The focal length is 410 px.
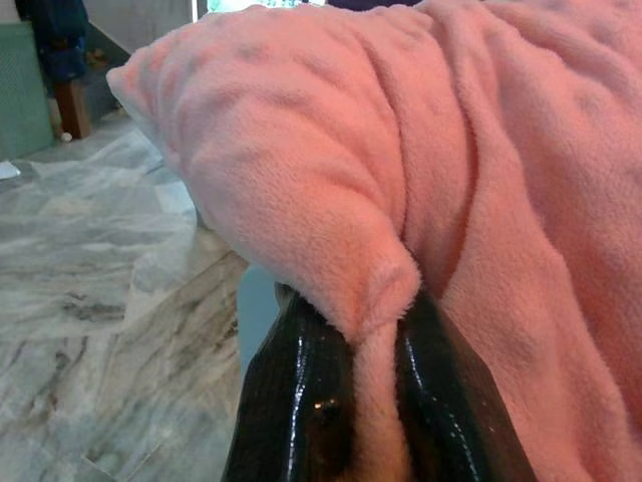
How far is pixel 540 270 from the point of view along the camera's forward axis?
0.08 meters

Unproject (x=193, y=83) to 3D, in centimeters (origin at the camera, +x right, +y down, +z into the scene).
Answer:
(-3.4, -4.1, 10.5)

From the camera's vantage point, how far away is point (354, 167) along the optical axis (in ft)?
0.27

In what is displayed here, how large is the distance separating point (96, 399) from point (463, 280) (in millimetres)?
1057

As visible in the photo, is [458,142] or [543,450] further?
[458,142]

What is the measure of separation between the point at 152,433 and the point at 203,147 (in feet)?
3.14

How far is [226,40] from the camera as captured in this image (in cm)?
11.2

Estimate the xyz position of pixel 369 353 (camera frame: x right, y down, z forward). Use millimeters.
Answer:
(7, 18, 64)

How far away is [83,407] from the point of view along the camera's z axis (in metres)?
0.90

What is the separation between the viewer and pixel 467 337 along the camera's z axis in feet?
0.27

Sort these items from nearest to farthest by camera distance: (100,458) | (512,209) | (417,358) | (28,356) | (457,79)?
(417,358) → (512,209) → (457,79) → (100,458) → (28,356)

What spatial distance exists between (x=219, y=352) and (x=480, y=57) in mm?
1051

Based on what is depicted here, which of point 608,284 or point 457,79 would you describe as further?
point 457,79

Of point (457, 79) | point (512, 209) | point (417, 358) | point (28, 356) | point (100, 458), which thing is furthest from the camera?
point (28, 356)

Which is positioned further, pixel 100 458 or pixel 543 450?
pixel 100 458

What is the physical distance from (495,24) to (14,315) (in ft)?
4.33

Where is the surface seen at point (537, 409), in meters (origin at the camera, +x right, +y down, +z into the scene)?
(0.040, 0.031, 0.075)

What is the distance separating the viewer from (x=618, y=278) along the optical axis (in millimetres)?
79

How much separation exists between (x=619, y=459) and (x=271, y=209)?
0.256 ft

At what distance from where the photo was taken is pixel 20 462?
80.2 cm

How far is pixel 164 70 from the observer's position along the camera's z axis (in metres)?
0.13

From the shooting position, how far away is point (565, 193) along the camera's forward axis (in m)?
0.09

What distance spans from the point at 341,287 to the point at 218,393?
99.8 centimetres
